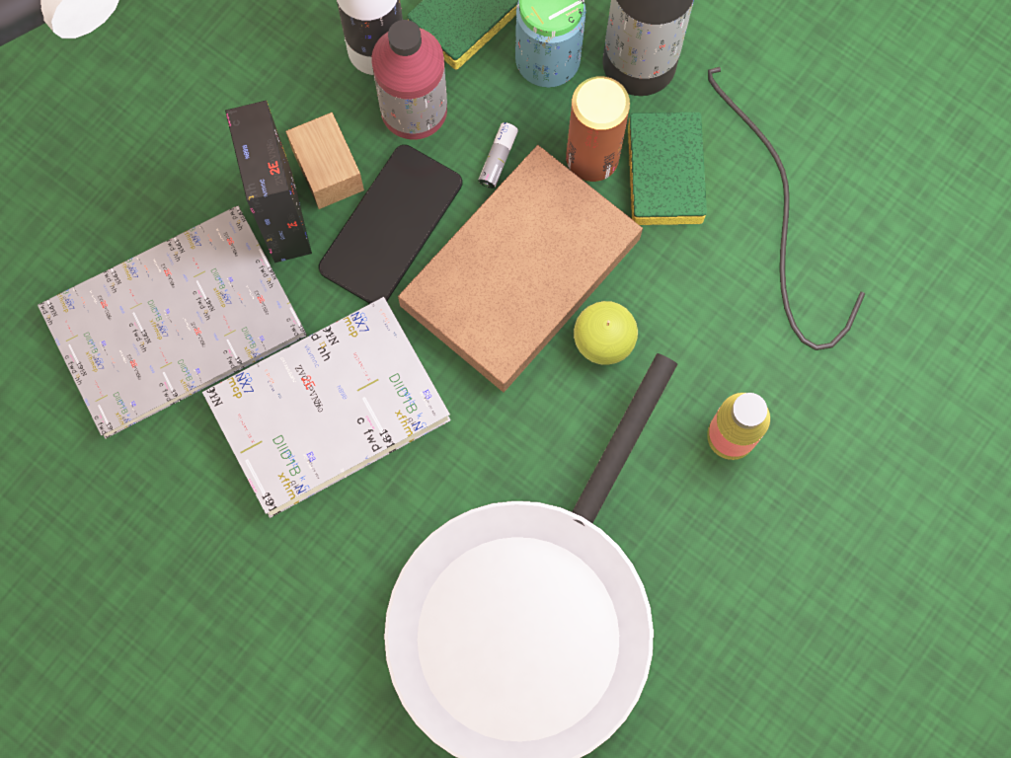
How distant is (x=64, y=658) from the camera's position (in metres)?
1.36

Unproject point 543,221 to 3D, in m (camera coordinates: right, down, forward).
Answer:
(0.037, -0.153, 1.432)

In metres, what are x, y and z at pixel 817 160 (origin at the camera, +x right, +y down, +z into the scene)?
(0.314, -0.220, 1.485)

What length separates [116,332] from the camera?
4.662 feet

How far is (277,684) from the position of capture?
135.3 centimetres

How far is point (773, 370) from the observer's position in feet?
4.69

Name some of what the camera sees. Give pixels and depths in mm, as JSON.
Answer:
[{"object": "box", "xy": [268, 181], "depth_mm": 1296}]

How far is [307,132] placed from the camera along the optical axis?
1442 millimetres

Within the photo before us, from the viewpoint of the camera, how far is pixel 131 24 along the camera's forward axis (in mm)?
1520

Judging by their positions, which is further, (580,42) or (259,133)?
(580,42)

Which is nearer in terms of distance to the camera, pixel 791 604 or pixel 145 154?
pixel 791 604

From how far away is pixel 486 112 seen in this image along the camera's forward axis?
149.7cm

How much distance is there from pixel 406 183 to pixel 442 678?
485 mm

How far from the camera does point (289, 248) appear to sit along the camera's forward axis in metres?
1.43

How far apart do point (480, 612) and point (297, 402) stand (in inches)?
10.27

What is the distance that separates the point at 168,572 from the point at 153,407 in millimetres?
157

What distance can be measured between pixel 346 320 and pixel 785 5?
1.848 ft
